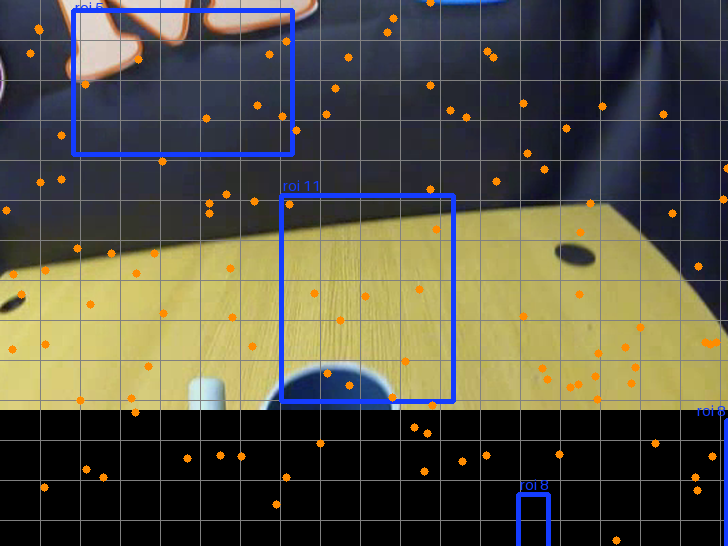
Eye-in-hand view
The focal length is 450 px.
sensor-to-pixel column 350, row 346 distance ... 16 inches
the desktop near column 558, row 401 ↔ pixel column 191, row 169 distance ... 22 inches
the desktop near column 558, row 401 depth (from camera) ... 13 inches
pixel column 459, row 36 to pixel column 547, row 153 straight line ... 9 inches
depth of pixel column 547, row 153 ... 26 inches
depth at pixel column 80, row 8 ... 19 inches
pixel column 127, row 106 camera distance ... 22 inches
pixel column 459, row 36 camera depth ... 22 inches
